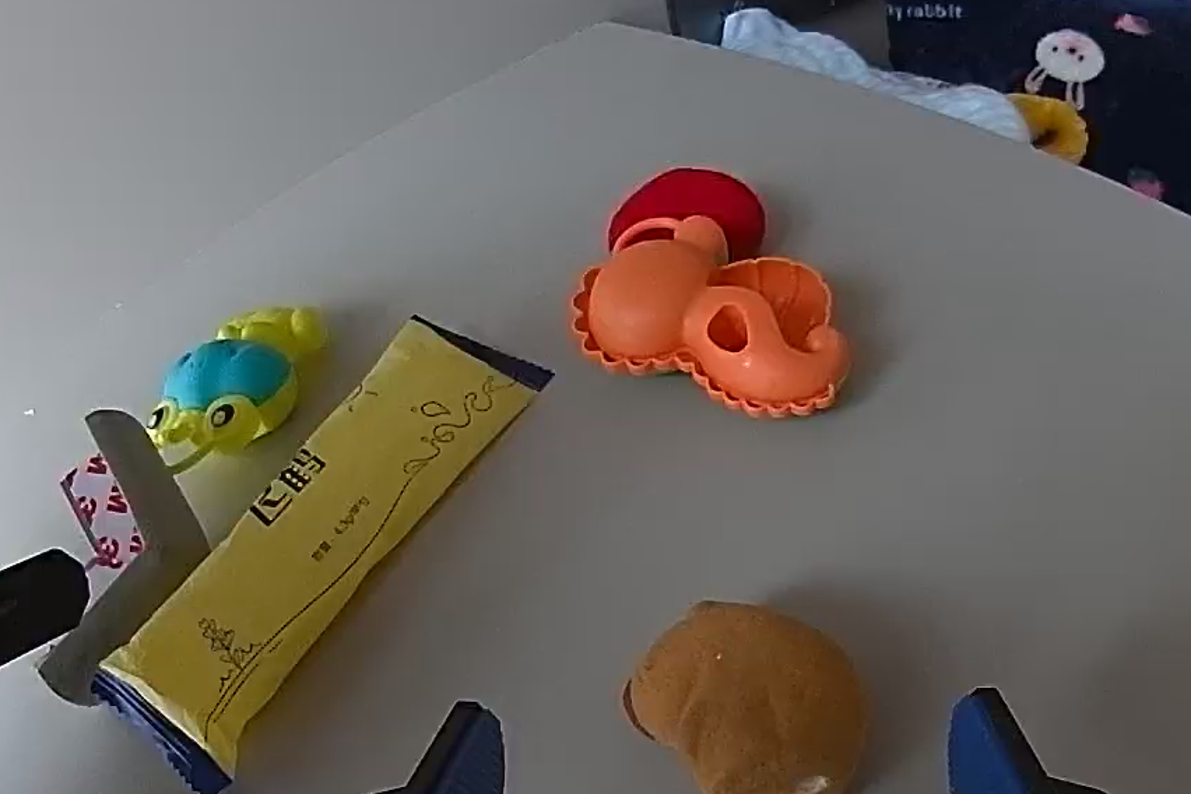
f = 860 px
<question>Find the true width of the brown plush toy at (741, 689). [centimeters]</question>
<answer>Roughly 4.4 centimeters.</answer>
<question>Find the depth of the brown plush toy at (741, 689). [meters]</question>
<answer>Estimated at 0.144 meters.</answer>
